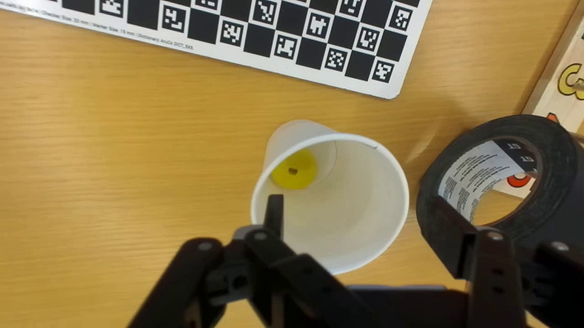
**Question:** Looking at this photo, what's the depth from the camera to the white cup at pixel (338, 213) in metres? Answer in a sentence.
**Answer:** By my estimate, the white cup at pixel (338, 213) is 0.249 m from the camera.

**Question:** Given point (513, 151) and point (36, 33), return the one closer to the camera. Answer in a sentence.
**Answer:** Of point (513, 151) and point (36, 33), the camera is closer to point (36, 33).

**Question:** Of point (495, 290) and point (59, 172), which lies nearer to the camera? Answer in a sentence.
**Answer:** The nearer to the camera, of point (495, 290) and point (59, 172), is point (495, 290).

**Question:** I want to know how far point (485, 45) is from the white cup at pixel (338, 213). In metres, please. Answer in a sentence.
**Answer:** Between point (485, 45) and the white cup at pixel (338, 213), the distance is 0.184 m.

